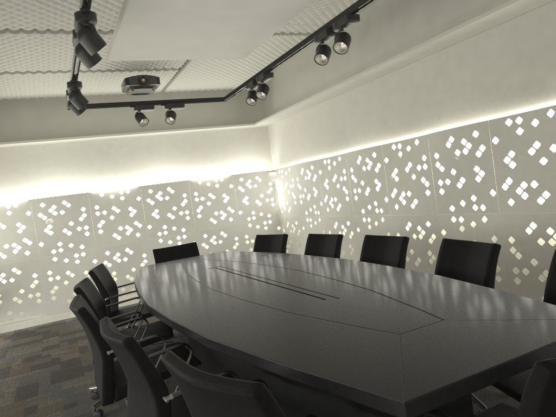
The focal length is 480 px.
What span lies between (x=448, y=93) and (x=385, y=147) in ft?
2.71

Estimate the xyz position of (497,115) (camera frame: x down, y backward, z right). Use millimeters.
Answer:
(-642, -3338, 1523)

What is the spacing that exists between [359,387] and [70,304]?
1626 mm

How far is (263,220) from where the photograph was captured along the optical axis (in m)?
6.51

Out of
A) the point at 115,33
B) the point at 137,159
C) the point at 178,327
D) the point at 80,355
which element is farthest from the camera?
the point at 137,159

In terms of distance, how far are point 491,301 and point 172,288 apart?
1790 mm

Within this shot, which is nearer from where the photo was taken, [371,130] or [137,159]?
[371,130]

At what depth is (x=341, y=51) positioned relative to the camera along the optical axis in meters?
2.84

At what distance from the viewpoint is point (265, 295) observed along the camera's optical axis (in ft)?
7.43

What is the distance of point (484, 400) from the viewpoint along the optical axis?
7.59ft

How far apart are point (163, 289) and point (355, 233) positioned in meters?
2.64

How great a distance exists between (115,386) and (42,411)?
1.15m

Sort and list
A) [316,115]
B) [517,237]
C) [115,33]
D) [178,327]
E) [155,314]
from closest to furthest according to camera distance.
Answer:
1. [178,327]
2. [155,314]
3. [115,33]
4. [517,237]
5. [316,115]

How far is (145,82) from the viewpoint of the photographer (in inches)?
178

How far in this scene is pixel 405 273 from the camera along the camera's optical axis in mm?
2316

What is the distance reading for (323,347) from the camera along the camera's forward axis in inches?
56.8

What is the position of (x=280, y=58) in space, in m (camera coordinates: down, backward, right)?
(-1.10, -3.53, 0.02)

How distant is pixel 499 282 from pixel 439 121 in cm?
132

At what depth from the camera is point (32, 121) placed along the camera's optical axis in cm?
546

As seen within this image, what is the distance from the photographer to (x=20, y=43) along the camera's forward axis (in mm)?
3607

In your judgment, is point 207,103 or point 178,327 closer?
point 178,327

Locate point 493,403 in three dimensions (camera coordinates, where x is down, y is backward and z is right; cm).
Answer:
(92, -227, 102)

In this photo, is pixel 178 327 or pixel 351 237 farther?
pixel 351 237
